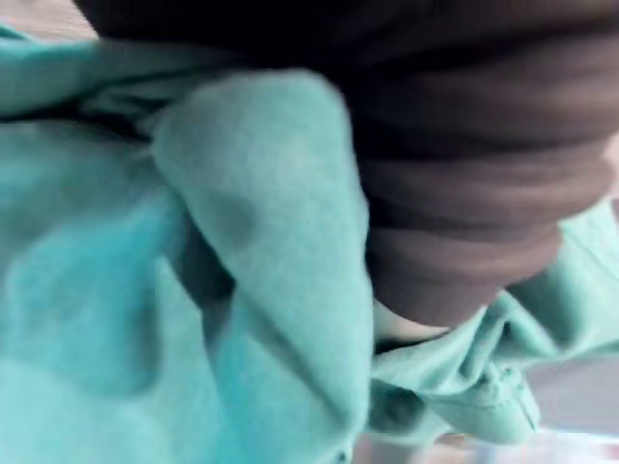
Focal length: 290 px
(1) Order point (569, 312) and point (545, 191) by distance to the camera: which is closest?
Solution: Point (545, 191) sits closer.
(2) Distance from point (15, 93) to point (407, 281), in inches?
Solution: Approximately 3.7 inches.
(3) what is distance of point (15, 93) to the camera
In inches, please.
Solution: 2.4 inches, roughly.
(4) From the viewpoint of this shot, is point (407, 281) under 1.5 inches away?
Solution: no
